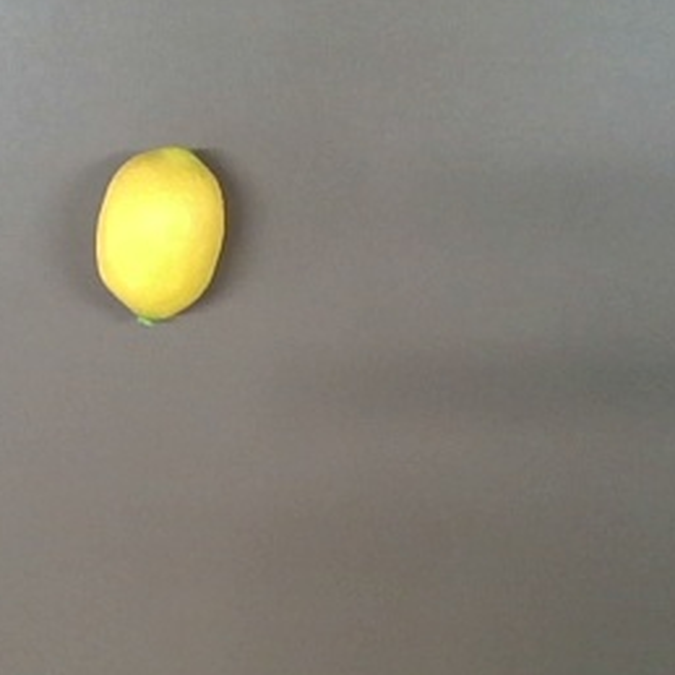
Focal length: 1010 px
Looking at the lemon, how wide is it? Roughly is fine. Close to 6 centimetres.
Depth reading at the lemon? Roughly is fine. 48 centimetres.
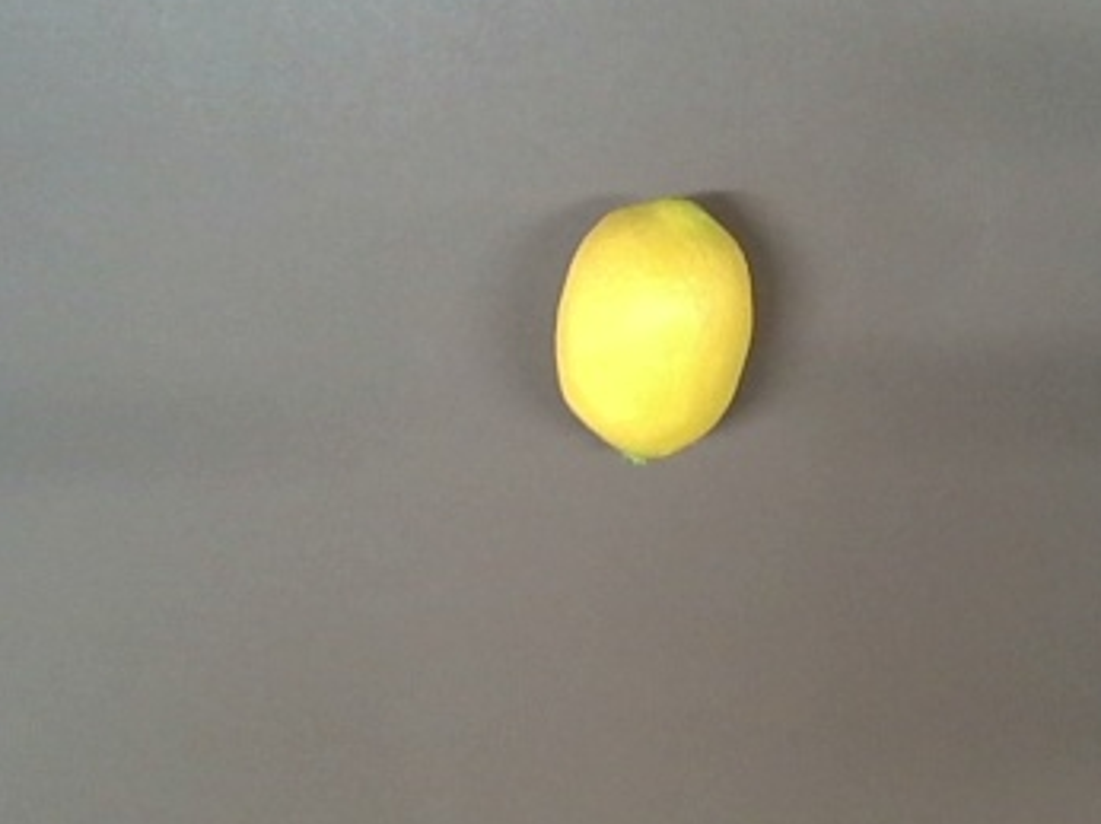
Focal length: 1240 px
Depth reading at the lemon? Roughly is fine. 37 centimetres.
